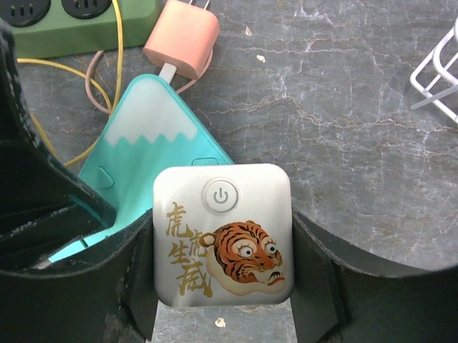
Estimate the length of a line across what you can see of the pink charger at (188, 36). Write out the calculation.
Real size ≈ 4.2 cm
Opposite edges: (157, 23), (212, 46)
Size in the image = √((212 − 157)² + (46 − 23)²) = 60 px
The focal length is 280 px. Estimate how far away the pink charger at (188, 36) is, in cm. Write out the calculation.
Depth = focal length × real size / size in the image = 280 × 4.2 / 60 = 19.6 cm
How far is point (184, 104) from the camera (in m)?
0.17
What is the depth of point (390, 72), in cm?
22.2
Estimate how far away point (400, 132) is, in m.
0.22
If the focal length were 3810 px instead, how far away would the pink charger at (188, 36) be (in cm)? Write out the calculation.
Depth = focal length × real size / size in the image = 3810 × 4.2 / 60 = 266.7 cm
